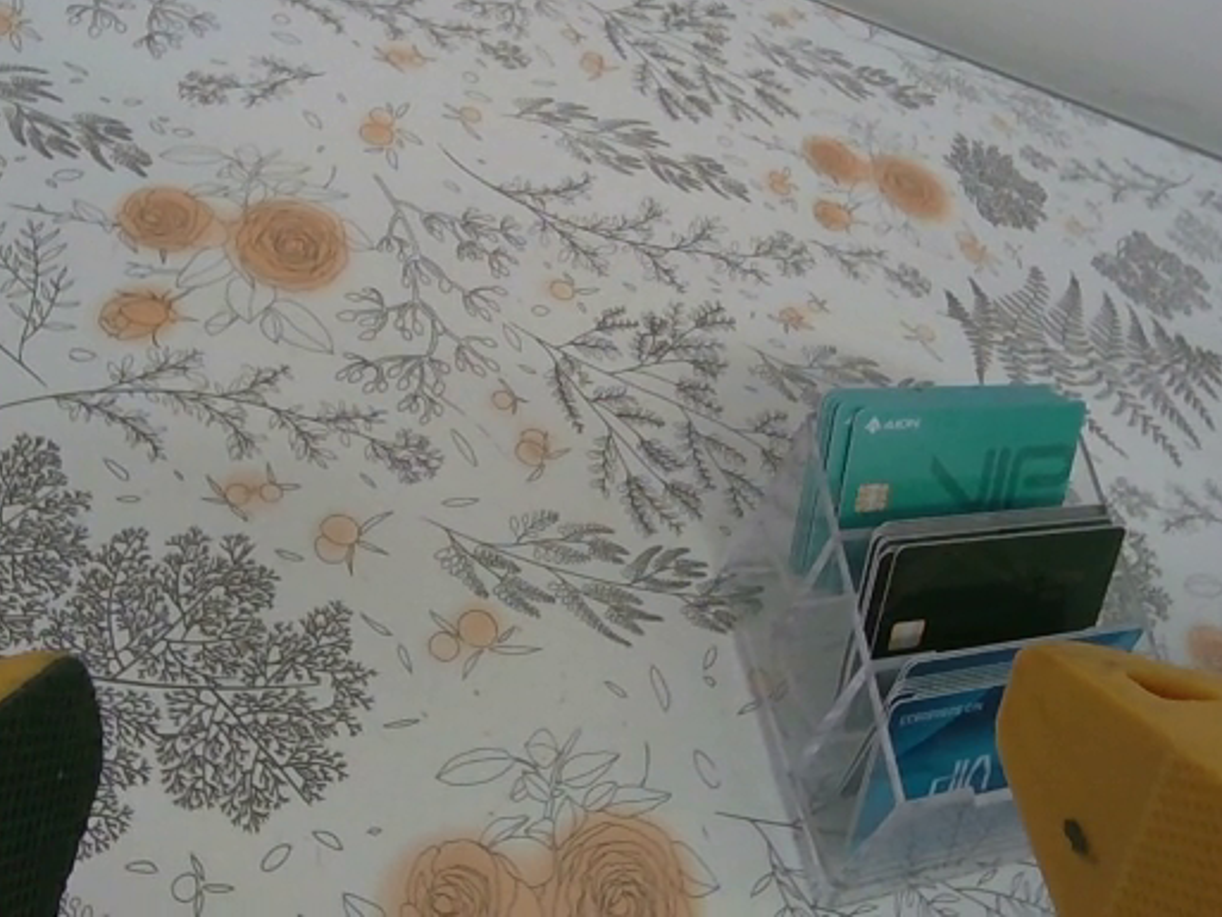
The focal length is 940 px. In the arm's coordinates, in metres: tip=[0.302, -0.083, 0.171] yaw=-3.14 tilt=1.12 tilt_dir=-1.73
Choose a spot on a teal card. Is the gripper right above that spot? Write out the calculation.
Teal card: pixel (954, 456)
Spot straight below the gripper: (332, 897)
Error right in the picture ≈ 0.158 m
Error up in the picture ≈ 0.110 m
Picture right, in the arm's axes = (cos(yaw), sin(yaw)) = (cos(-3.14), sin(-3.14)) = (-1.000, -0.002)
Picture up, in the arm's axes = (-sin(yaw), cos(yaw)) = (0.002, -1.000)
Move = error right × picture right + error up × picture up = 0.158 × (-1.000, -0.002) + 0.110 × (0.002, -1.000) = (-0.158, -0.110) m
New position = tip + move = (0.302, -0.083) + (-0.158, -0.110) = (0.144, -0.193) m
Length of the move = √((-0.158)² + (-0.110)²) = 0.193 m
Lined up (within 0.02 m)? 0.193 ≥ 0.02, so no
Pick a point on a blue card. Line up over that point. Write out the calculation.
Blue card: pixel (937, 756)
Spot straight below the gripper: (332, 897)
Error right in the picture ≈ 0.147 m
Error up in the picture ≈ 0.032 m
Picture right, in the arm's axes = (cos(yaw), sin(yaw)) = (cos(-3.14), sin(-3.14)) = (-1.000, -0.002)
Picture up, in the arm's axes = (-sin(yaw), cos(yaw)) = (0.002, -1.000)
Move = error right × picture right + error up × picture up = 0.147 × (-1.000, -0.002) + 0.032 × (0.002, -1.000) = (-0.147, -0.032) m
New position = tip + move = (0.302, -0.083) + (-0.147, -0.032) = (0.155, -0.115) m
Length of the move = √((-0.147)² + (-0.032)²) = 0.150 m
Already lined up (within 0.02 m)? 0.150 ≥ 0.02, so no
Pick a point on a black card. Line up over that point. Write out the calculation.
Black card: pixel (994, 572)
Spot straight below the gripper: (332, 897)
Error right in the picture ≈ 0.165 m
Error up in the picture ≈ 0.077 m
Picture right, in the arm's axes = (cos(yaw), sin(yaw)) = (cos(-3.14), sin(-3.14)) = (-1.000, -0.002)
Picture up, in the arm's axes = (-sin(yaw), cos(yaw)) = (0.002, -1.000)
Move = error right × picture right + error up × picture up = 0.165 × (-1.000, -0.002) + 0.077 × (0.002, -1.000) = (-0.165, -0.077) m
New position = tip + move = (0.302, -0.083) + (-0.165, -0.077) = (0.137, -0.160) m
Length of the move = √((-0.165)² + (-0.077)²) = 0.182 m
Already lined up (within 0.02 m)? 0.182 ≥ 0.02, so no
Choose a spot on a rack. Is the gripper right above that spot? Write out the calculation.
Rack: pixel (803, 663)
Spot straight below the gripper: (332, 897)
Error right in the picture ≈ 0.118 m
Error up in the picture ≈ 0.057 m
Picture right, in the arm's axes = (cos(yaw), sin(yaw)) = (cos(-3.14), sin(-3.14)) = (-1.000, -0.002)
Picture up, in the arm's axes = (-sin(yaw), cos(yaw)) = (0.002, -1.000)
Move = error right × picture right + error up × picture up = 0.118 × (-1.000, -0.002) + 0.057 × (0.002, -1.000) = (-0.118, -0.057) m
New position = tip + move = (0.302, -0.083) + (-0.118, -0.057) = (0.184, -0.140) m
Length of the move = √((-0.118)² + (-0.057)²) = 0.131 m
Lined up (within 0.02 m)? 0.131 ≥ 0.02, so no
